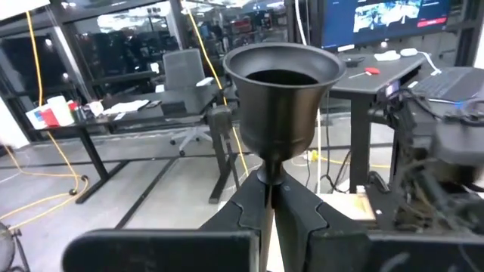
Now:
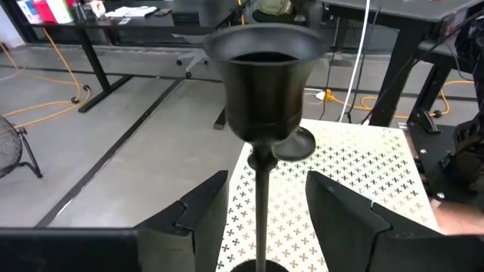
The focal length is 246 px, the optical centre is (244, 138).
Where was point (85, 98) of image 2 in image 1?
[83, 188]
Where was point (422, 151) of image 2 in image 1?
[377, 212]
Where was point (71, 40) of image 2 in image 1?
[72, 134]
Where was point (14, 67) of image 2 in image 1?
[17, 167]
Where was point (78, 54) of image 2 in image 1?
[78, 147]
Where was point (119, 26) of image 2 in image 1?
[115, 120]
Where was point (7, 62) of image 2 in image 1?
[10, 163]
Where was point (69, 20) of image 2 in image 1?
[71, 121]
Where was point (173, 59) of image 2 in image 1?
[167, 140]
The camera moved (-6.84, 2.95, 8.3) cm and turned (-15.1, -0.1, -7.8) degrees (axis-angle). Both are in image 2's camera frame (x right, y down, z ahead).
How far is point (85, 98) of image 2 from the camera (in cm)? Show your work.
In image 1: (83, 188)
Lens distortion: small
Without the rotation = (83, 188) rotated by (15.1, 0.1, 7.8) degrees = (84, 101)
Parallax in y = 101 − 98 = 3 px, too small to triangulate
Depth by eye ≈ 244.2 cm
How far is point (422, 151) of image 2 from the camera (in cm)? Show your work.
In image 1: (377, 212)
Lens distortion: small
Without the rotation = (377, 212) rotated by (15.1, 0.1, 7.8) degrees = (364, 162)
Parallax in x = 364 − 422 = -58 px
Pixels from centre = 364 − 244 = 120 px
Depth = (focal length × move right − pixels from centre × move ahead) ÷ parallax = (246 × (-6.84) − 120 × 8.3) ÷ (-58) = (-1682.64 − 996) ÷ (-58) = -2678.64 ÷ (-58) = 46.2 cm
